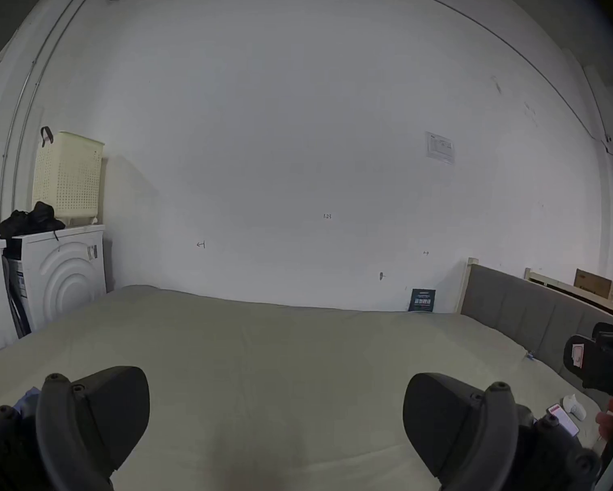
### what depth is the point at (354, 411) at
44.1 cm.

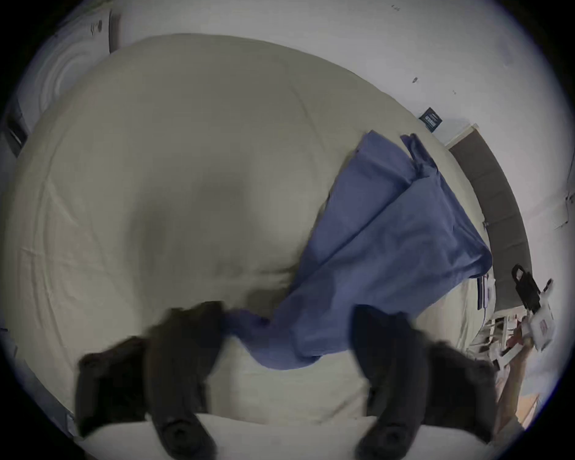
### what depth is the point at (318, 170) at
19.7 cm.

